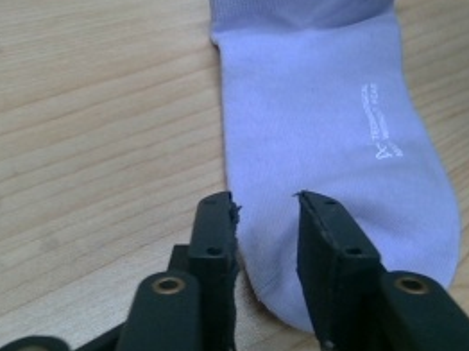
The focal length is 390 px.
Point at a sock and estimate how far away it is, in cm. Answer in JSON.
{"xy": [326, 135], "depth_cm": 14.7}
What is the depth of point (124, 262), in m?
0.126
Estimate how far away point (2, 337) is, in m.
0.113
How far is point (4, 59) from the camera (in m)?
0.160
